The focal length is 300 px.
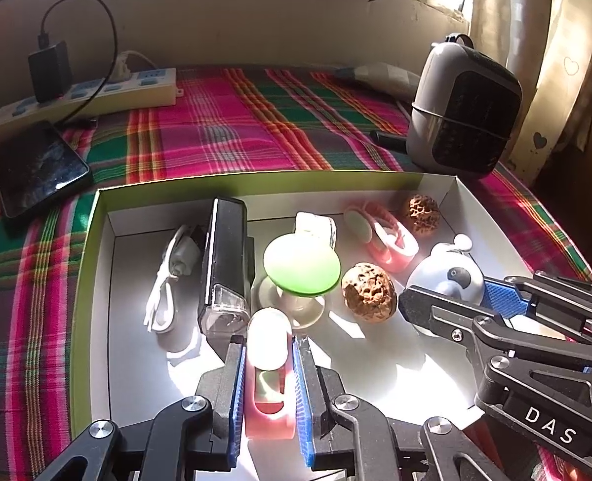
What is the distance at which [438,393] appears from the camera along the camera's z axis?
0.418 feet

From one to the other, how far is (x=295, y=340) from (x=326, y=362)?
0.093ft

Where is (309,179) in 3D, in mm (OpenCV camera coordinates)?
(8, -35, 173)

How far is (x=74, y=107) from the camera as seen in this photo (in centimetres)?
24.0

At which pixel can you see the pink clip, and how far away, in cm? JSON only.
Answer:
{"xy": [268, 390], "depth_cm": 9.5}

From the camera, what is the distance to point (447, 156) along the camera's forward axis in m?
0.260

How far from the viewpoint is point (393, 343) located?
0.143 metres

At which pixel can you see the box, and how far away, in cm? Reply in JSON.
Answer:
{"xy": [90, 247], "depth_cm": 11.1}

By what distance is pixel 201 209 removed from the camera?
0.532 ft

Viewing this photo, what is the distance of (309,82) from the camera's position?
0.415 m

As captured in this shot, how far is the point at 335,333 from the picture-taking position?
14.1cm

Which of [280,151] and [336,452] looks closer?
[336,452]

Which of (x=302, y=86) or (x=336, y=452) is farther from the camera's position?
(x=302, y=86)

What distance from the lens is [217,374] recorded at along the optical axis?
8.8 cm

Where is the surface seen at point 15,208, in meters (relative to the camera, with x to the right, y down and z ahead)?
(-0.195, -0.029, 0.145)

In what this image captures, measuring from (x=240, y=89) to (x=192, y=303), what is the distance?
0.309 m

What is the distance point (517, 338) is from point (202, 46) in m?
0.499

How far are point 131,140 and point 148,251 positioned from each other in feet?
0.445

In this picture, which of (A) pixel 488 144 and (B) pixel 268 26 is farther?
(B) pixel 268 26
